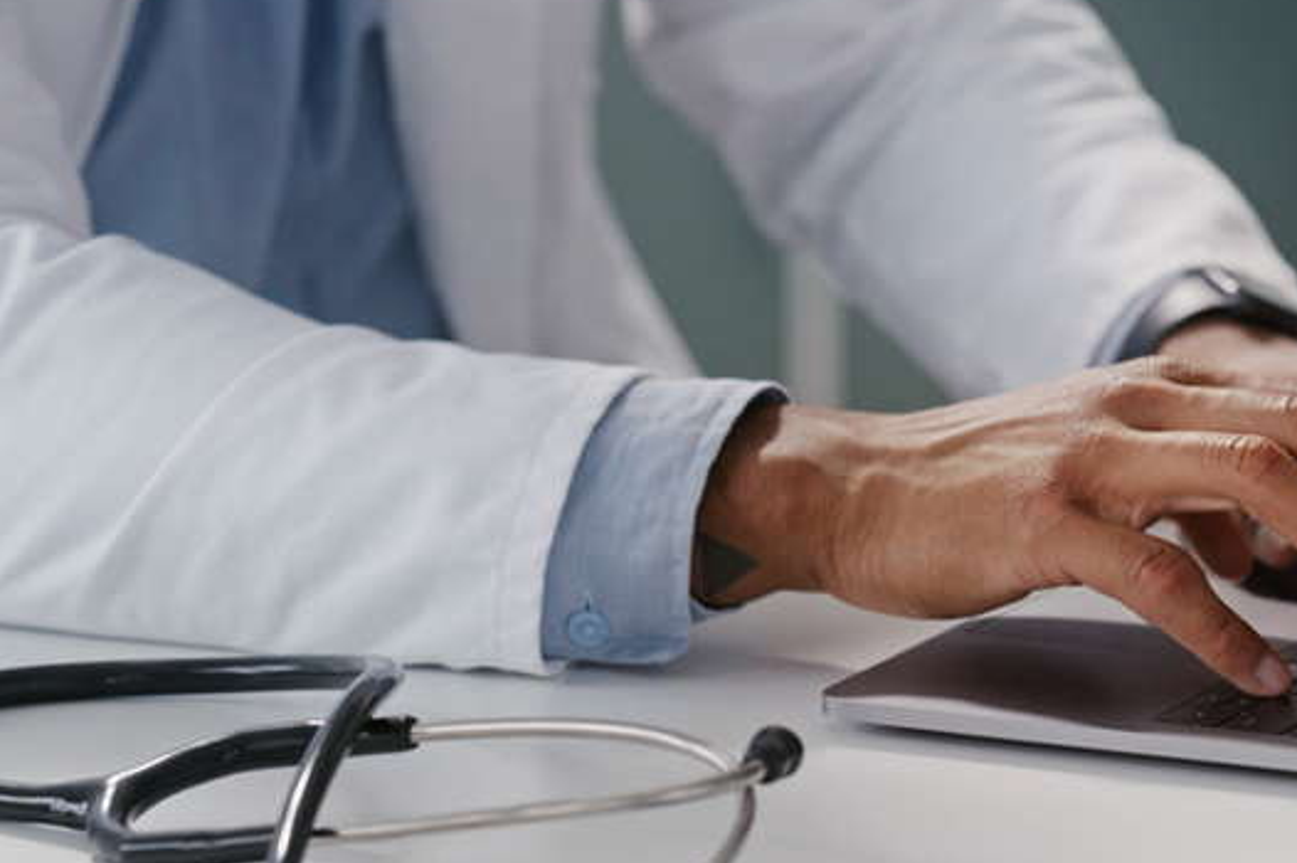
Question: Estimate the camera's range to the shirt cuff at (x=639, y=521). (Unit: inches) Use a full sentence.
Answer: From where the picture was taken, the shirt cuff at (x=639, y=521) is about 33.7 inches away.

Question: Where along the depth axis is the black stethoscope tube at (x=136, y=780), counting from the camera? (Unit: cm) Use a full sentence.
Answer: The distance between the lens and the black stethoscope tube at (x=136, y=780) is 69.2 centimetres.

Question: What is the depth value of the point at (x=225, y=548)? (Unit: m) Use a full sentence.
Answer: The camera sees the point at (x=225, y=548) at a depth of 0.869 metres.

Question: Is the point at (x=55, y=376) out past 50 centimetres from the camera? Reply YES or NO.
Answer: YES

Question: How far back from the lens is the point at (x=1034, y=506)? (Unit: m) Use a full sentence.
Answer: The point at (x=1034, y=506) has a depth from the camera of 0.824 metres.

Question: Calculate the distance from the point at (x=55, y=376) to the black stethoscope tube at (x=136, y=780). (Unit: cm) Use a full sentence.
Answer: Measured in 3D, the distance from the point at (x=55, y=376) to the black stethoscope tube at (x=136, y=780) is 24.0 centimetres.

